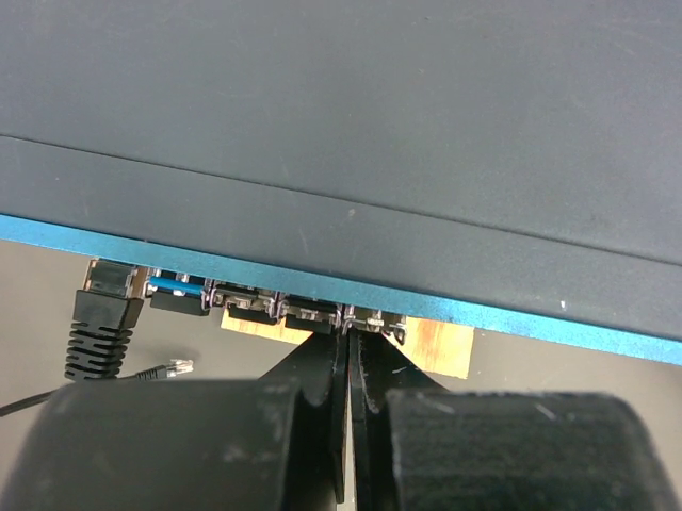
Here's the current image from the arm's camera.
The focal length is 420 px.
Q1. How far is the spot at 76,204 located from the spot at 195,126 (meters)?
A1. 0.028

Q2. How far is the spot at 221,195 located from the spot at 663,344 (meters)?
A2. 0.095

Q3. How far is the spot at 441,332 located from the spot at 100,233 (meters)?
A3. 0.333

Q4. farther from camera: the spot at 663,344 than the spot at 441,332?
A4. Nope.

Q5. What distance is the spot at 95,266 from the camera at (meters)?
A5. 0.102

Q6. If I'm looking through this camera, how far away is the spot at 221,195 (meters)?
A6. 0.083

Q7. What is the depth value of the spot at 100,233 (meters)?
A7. 0.081

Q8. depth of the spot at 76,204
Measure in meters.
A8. 0.081

